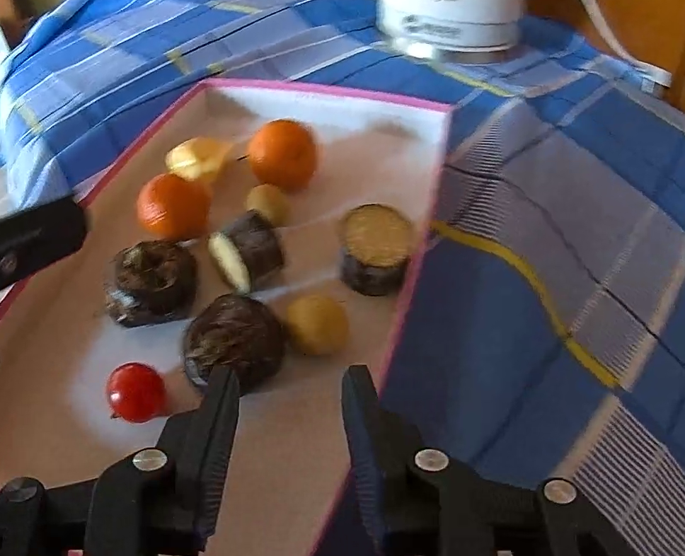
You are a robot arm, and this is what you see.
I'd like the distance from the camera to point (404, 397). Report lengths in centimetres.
17.4 cm
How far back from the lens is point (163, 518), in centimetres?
6.4 cm
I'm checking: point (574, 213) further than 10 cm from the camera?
yes
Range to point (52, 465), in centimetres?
15.1 cm
